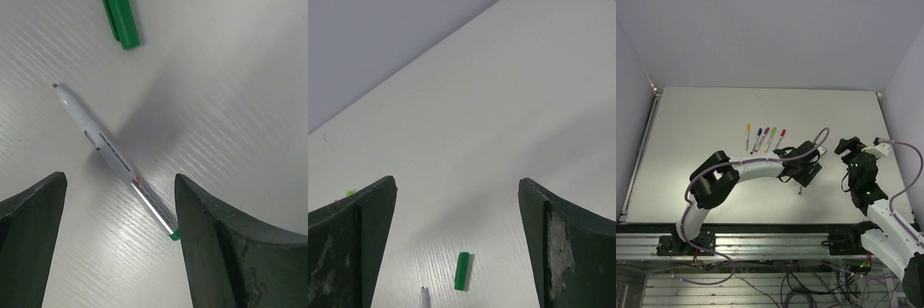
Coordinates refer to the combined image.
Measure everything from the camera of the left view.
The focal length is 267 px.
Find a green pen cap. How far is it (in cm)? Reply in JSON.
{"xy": [120, 14], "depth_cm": 14.6}
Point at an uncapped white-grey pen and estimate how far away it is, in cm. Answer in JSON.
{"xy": [116, 159], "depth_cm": 17.2}
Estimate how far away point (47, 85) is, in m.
0.160
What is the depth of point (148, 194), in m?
0.176
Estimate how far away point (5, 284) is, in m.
0.079
